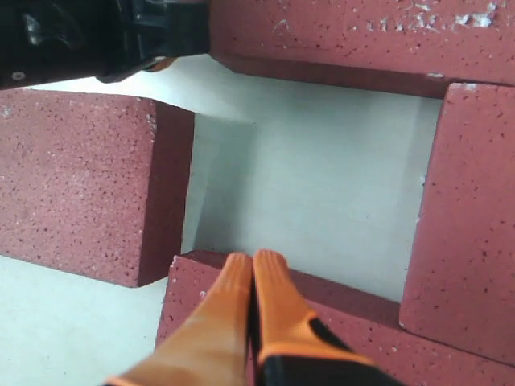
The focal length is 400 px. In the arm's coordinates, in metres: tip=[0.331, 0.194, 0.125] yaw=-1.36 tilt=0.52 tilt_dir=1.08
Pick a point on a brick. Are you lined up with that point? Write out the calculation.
Brick: at (95, 165)
Going straight down, the gripper lands at: (339, 222)
Gap right in the image ~ -0.148 m
Gap up in the image ~ 0.033 m
Image right, in the arm's axes = (cos(yaw), sin(yaw)) = (cos(-1.36), sin(-1.36)) = (0.209, -0.978)
Image up, in the arm's axes = (-sin(yaw), cos(yaw)) = (0.978, 0.209)
Move = gap right * image right + gap up * image up = -0.148 * (0.209, -0.978) + 0.033 * (0.978, 0.209) = (0.001, 0.152) m
Goal = tip + move = (0.331, 0.194) + (0.001, 0.152) = (0.332, 0.346) m
Length of the move = sqrt(0.001**2 + 0.152**2) = 0.152 m
Lined up (within 0.02 m)? 0.152 >= 0.02, so no
